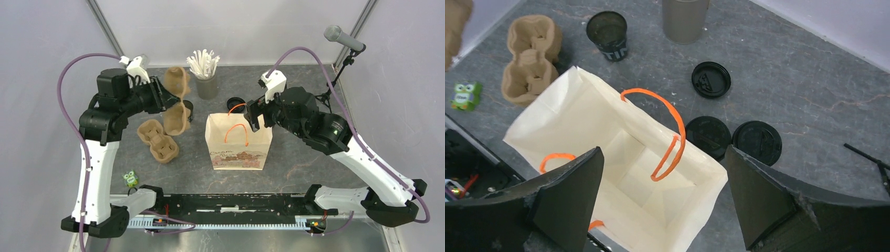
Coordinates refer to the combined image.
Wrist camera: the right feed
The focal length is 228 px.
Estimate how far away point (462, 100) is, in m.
0.522
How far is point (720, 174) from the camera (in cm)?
23.1
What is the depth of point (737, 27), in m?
0.594
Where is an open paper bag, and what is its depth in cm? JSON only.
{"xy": [618, 158], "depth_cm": 50.1}
